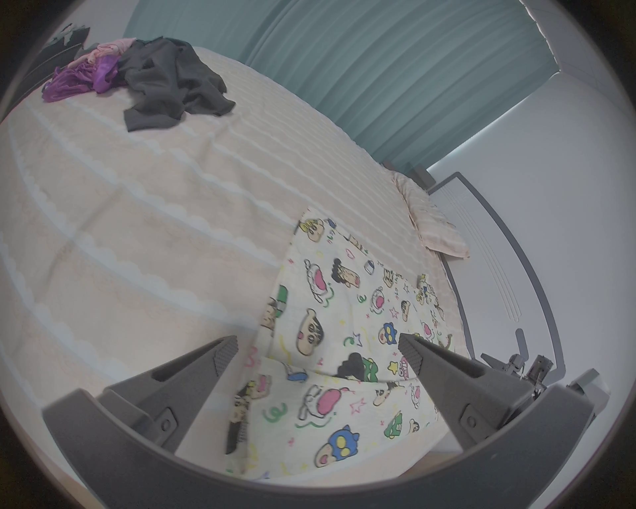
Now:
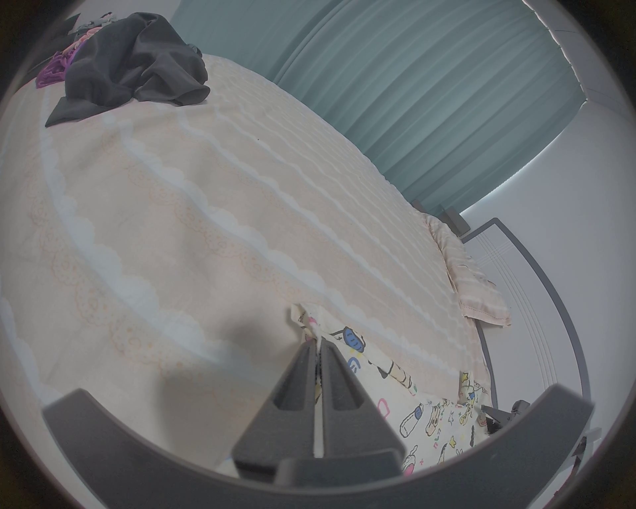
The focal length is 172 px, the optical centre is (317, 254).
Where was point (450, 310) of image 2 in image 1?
[408, 238]
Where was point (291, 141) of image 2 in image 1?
[287, 131]
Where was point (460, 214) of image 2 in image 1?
[427, 170]
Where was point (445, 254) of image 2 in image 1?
[408, 203]
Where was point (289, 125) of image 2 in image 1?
[280, 116]
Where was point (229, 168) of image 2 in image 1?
[270, 158]
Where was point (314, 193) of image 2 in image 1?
[309, 166]
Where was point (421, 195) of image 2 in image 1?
[391, 154]
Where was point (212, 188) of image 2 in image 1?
[270, 169]
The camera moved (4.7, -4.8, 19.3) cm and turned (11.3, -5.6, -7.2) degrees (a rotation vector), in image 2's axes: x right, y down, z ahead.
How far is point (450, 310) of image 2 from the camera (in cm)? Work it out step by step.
Match in image 1: (408, 238)
Lens distortion: too large to triangulate
Depth ≈ 38.4 cm
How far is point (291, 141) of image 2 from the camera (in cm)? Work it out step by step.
Match in image 1: (287, 131)
Lens distortion: too large to triangulate
Depth ≈ 29.0 cm
